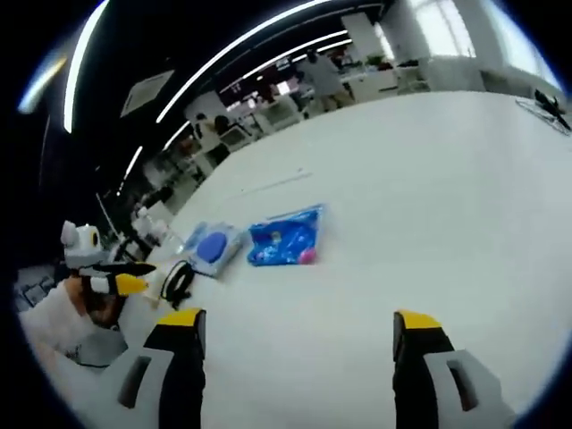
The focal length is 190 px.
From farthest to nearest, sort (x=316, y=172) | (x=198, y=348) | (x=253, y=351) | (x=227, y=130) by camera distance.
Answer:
(x=227, y=130), (x=316, y=172), (x=253, y=351), (x=198, y=348)

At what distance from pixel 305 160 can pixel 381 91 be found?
283.2 centimetres

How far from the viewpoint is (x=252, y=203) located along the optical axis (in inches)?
18.39

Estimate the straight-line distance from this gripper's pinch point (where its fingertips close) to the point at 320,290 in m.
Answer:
0.096

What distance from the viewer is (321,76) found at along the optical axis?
196.9 centimetres

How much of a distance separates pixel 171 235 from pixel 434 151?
69.9cm

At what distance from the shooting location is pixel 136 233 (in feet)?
2.389

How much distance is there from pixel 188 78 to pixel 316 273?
4.891 metres

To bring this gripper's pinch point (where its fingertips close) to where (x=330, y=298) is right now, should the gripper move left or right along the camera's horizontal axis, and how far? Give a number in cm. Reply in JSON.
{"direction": "right", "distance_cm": 2.9}

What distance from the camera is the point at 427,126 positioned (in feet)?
1.183

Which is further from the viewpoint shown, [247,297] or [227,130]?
[227,130]

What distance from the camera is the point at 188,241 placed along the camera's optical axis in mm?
442

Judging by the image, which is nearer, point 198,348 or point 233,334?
point 198,348

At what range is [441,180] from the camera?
0.765 ft

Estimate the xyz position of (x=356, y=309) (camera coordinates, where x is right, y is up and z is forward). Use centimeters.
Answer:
(6.5, -9.2, 17.9)

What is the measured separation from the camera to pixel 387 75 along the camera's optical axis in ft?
6.504

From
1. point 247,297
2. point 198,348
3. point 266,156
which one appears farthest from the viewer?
point 266,156

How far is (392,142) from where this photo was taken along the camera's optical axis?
0.377 m

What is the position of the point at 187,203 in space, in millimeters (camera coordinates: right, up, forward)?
(-569, 106, 873)

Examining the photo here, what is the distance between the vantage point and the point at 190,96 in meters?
3.452

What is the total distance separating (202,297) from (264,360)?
19.0cm

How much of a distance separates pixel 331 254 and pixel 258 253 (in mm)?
124

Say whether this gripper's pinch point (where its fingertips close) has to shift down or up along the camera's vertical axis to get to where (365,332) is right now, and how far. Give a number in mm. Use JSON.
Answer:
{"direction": "down", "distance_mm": 53}

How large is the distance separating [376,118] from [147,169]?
5.496m

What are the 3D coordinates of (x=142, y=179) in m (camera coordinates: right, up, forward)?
(-4.111, 1.194, 3.741)

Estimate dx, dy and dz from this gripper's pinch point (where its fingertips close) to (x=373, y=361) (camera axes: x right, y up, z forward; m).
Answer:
(0.061, -0.074, 0.004)

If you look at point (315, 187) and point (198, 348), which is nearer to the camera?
point (198, 348)
